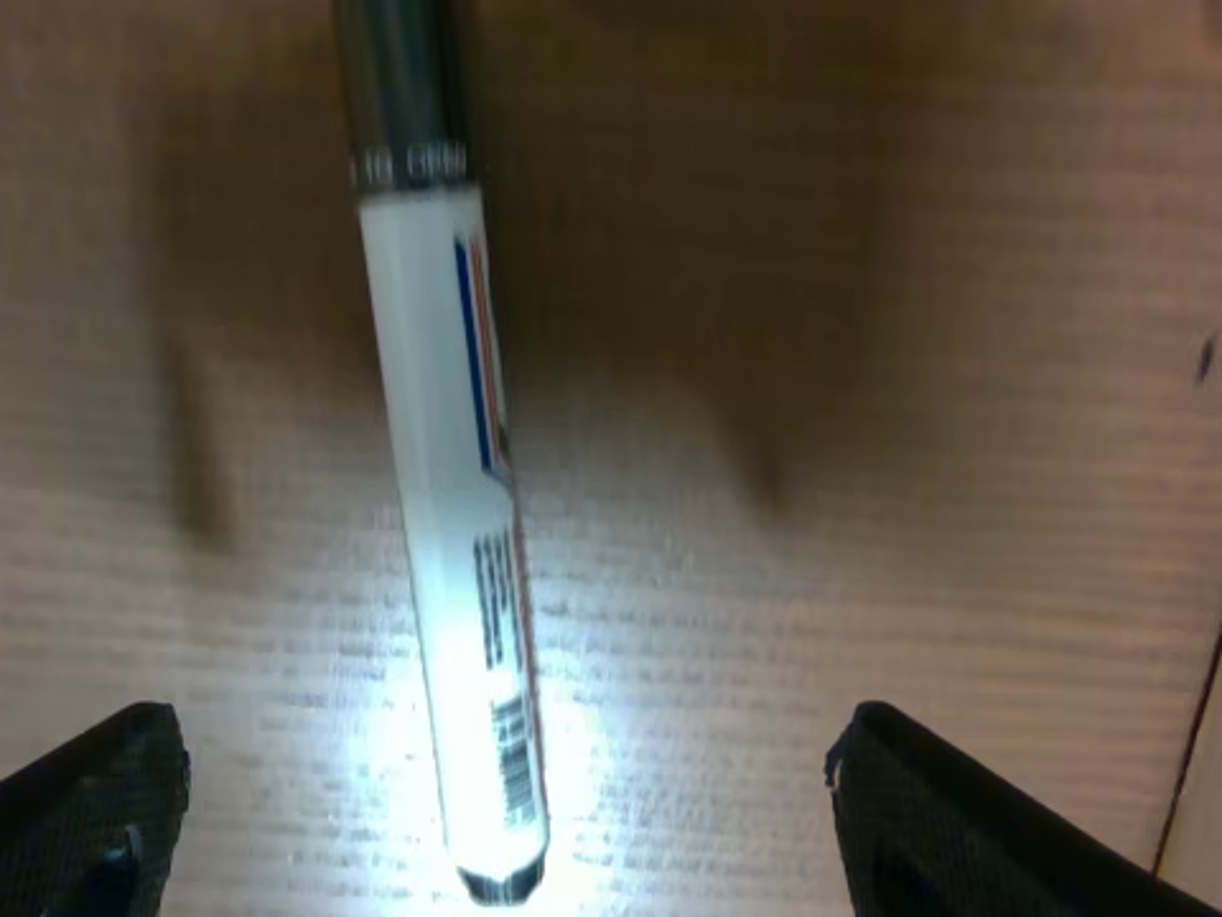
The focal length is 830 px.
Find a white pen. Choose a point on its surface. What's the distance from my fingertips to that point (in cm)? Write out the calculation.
Where the fingertips would meet: at (488, 751), depth ≈ 9.5 cm
White pen: at (398, 52), depth ≈ 9.2 cm
Forward = object depth − fingertip depth = 9.2 − 9.5 = -0.3 cm
Right of the fingertips ≈ -1.0 cm
Down from the fingertips ≈ -7.9 cm
Total distance = √(forward² + right² + down²) = √((-0.3)² + (-1.0)² + (-7.9)²) = 8.0 cm
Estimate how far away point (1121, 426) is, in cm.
11.8
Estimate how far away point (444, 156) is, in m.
0.093
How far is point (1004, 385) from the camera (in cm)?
11.6
